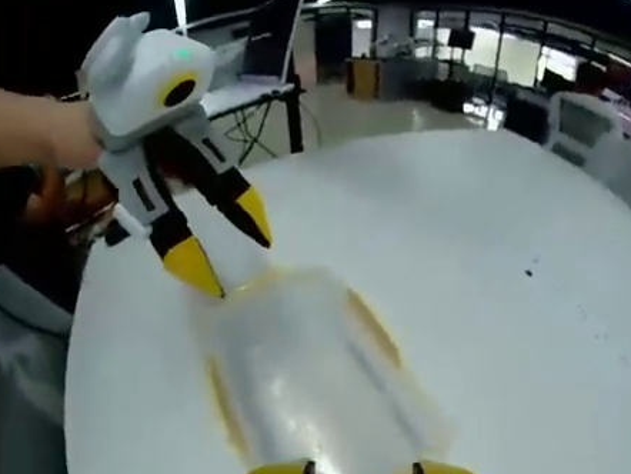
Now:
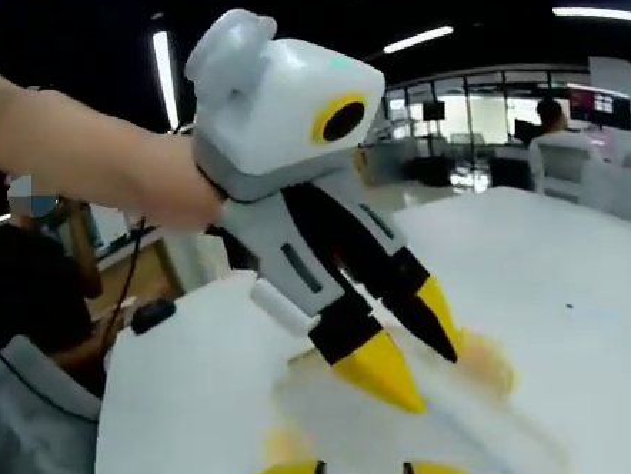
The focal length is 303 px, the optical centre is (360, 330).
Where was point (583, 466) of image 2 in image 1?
[484, 443]
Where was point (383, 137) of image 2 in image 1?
[402, 53]
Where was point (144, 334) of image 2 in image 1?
[114, 248]
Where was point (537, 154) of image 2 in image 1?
[557, 108]
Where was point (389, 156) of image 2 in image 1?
[404, 72]
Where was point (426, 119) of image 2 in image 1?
[451, 44]
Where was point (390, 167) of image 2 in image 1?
[402, 84]
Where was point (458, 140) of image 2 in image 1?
[481, 72]
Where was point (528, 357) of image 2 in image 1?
[465, 318]
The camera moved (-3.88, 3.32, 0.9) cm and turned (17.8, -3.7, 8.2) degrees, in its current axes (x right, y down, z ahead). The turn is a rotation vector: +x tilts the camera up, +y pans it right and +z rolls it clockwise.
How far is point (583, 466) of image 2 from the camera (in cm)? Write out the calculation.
Same point in image 1: (484, 443)
Lens distortion: too large to triangulate
Depth: about 16.4 cm
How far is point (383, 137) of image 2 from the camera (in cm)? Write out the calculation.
Same point in image 1: (402, 53)
Lens distortion: too large to triangulate
Depth: about 484.8 cm
